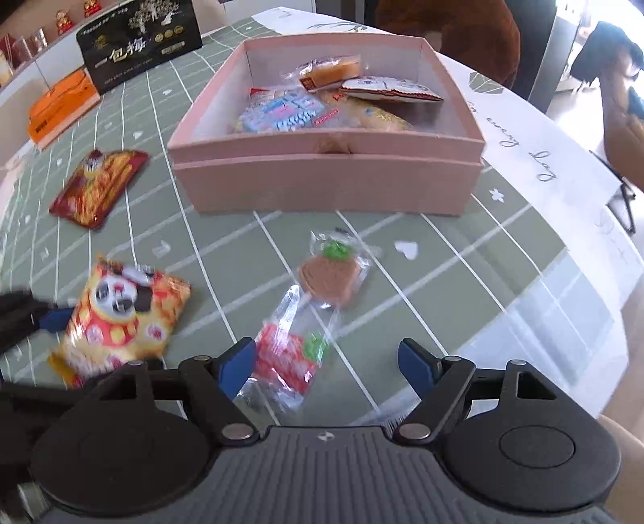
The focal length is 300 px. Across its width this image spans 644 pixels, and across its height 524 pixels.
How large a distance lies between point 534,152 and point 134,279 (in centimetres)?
36.5

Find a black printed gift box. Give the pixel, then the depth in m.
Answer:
(141, 48), 0.368 m

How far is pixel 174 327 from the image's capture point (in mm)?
175

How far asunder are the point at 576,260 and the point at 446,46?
2.617 feet

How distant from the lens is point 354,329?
0.171 meters

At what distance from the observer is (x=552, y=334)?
0.520 ft

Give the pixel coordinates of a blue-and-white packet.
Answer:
[281,110]

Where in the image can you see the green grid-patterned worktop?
(226, 241)

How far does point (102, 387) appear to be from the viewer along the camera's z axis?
2.46 inches

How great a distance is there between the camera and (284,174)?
17.8cm

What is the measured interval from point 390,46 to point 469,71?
125 mm

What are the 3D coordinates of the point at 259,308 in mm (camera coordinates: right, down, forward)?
(-40, 22, 179)

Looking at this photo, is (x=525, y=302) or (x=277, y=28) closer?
(x=525, y=302)

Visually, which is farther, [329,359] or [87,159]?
[87,159]

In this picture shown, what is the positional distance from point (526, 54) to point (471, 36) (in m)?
1.164

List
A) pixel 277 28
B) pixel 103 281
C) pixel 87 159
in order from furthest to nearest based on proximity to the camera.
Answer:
pixel 277 28 > pixel 87 159 > pixel 103 281

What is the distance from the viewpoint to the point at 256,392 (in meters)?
0.156

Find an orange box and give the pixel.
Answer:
[60,107]

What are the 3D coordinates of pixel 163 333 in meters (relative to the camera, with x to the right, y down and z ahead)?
(-0.100, 0.038, 0.164)

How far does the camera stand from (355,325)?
172 mm

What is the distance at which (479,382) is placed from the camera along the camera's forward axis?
80 millimetres
